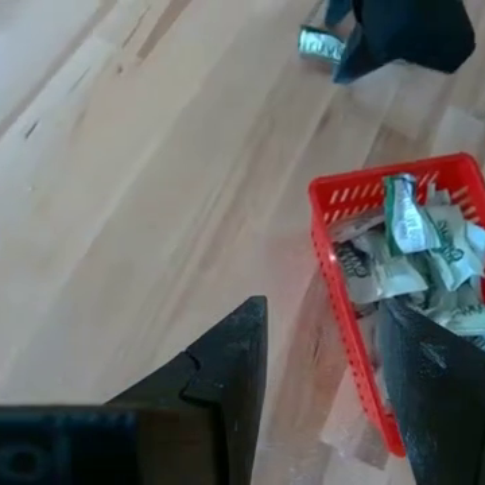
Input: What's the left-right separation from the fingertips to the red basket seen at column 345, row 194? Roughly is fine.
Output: 1 in right
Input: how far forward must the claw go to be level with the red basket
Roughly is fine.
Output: 6 in
